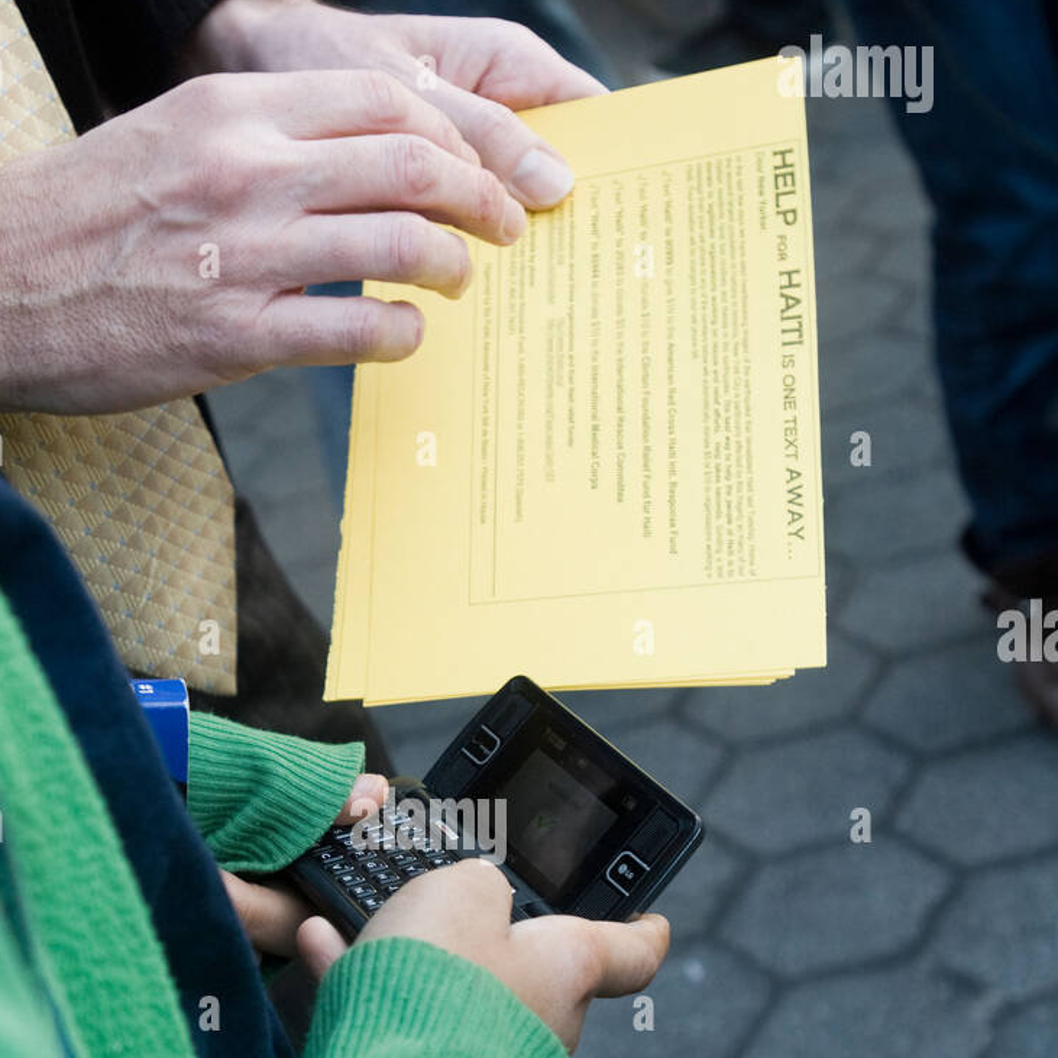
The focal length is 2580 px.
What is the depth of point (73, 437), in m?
0.91
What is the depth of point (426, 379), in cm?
93.6
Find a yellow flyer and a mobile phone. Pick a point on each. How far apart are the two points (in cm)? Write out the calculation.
Yellow flyer: at (604, 423), depth: about 88.8 cm
Mobile phone: at (515, 822), depth: about 92.8 cm
Difference in the image plane: about 14.0 cm
Depth difference = 92.8 - 88.8 = 4.0 cm
Total distance = sqrt(difference in the image plane^2 + depth difference^2) = sqrt(14.0^2 + 4.0^2) = 14.6 cm
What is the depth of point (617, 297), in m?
0.90
